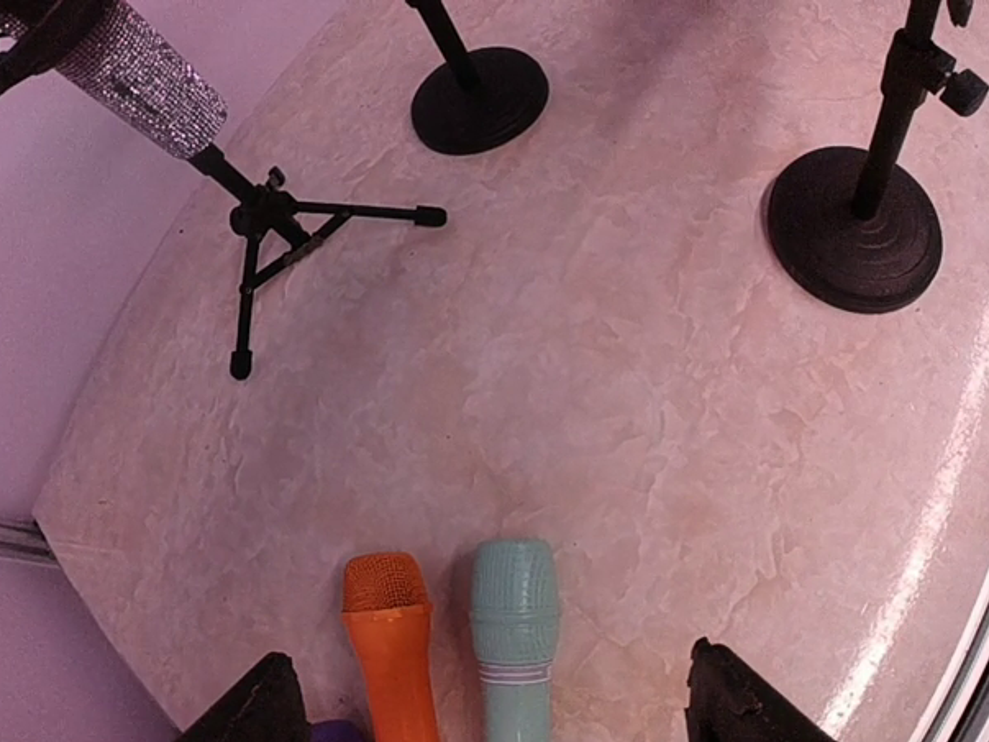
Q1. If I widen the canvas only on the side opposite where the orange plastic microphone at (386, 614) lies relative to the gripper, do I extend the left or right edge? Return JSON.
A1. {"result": "right"}

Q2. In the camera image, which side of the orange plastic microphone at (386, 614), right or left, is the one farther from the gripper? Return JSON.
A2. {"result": "left"}

